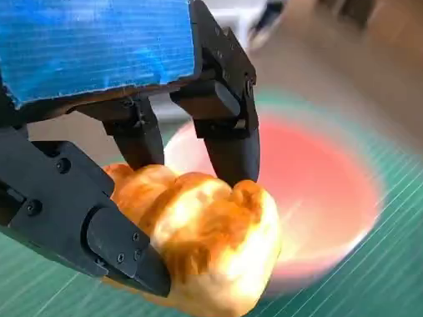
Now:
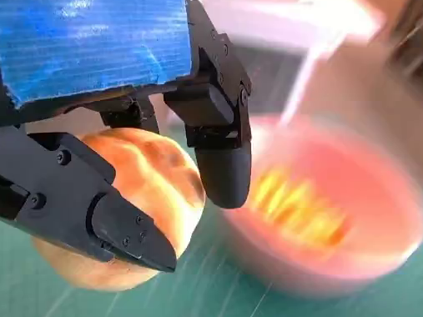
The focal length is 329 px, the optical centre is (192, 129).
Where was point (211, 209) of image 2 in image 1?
hidden
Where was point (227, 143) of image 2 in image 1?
moved
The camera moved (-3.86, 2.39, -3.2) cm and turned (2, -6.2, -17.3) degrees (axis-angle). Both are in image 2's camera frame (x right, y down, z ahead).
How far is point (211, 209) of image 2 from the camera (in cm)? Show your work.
In image 1: hidden, so can't triangulate
Depth ≈ 36.8 cm
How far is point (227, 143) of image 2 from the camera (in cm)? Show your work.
In image 1: it moved, so can't triangulate
Depth ≈ 12.5 cm
